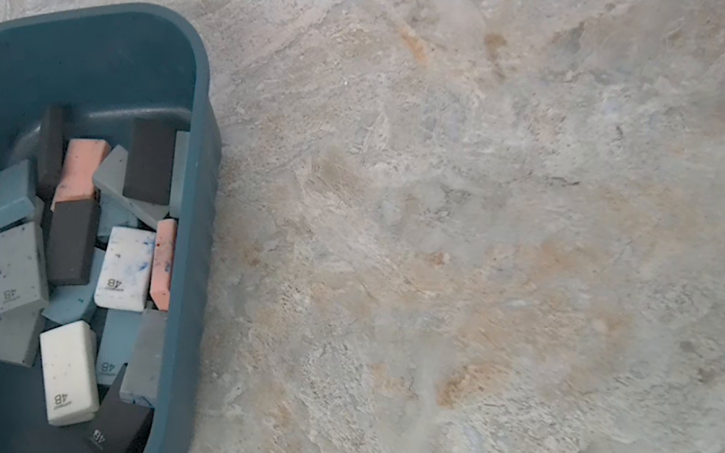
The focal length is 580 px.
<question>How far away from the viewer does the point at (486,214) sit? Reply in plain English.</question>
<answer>Measured from the camera, the point at (486,214) is 31.1 cm away.</answer>
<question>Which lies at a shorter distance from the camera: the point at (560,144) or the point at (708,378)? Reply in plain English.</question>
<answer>The nearer to the camera, of the point at (560,144) and the point at (708,378), is the point at (708,378).</answer>
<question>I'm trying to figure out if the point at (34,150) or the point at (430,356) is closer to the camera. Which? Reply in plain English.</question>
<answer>In this photo, of the point at (34,150) and the point at (430,356), the one closer to the camera is the point at (430,356).</answer>
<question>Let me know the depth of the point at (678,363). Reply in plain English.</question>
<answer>From the lens, the point at (678,363) is about 27.3 cm away.</answer>
